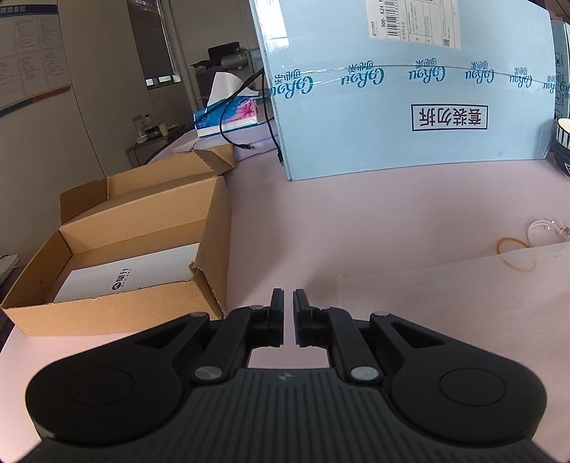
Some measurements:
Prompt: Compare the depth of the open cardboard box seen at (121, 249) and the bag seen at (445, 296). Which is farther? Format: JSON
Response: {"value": "open cardboard box"}

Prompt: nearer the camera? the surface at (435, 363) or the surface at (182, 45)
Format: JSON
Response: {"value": "surface at (435, 363)"}

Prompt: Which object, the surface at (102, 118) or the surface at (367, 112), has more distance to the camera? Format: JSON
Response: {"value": "surface at (102, 118)"}

